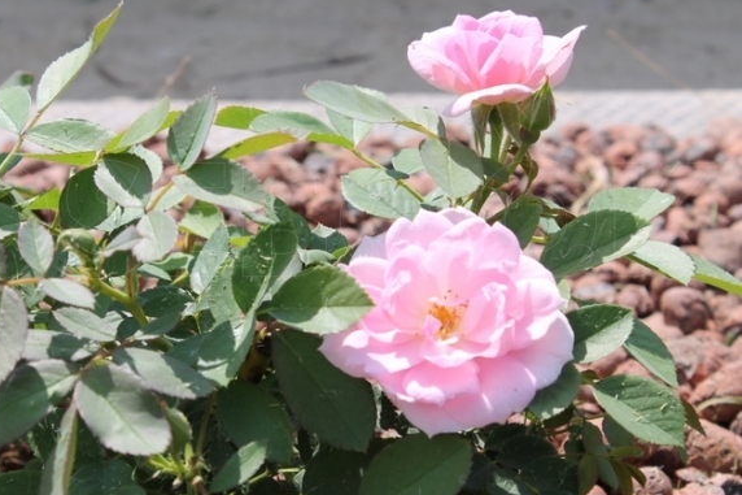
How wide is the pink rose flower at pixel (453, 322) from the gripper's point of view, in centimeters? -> approximately 6.1 cm
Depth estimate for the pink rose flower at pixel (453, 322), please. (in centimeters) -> approximately 42.1 cm
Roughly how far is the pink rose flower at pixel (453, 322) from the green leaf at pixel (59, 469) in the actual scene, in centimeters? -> approximately 10.8 cm
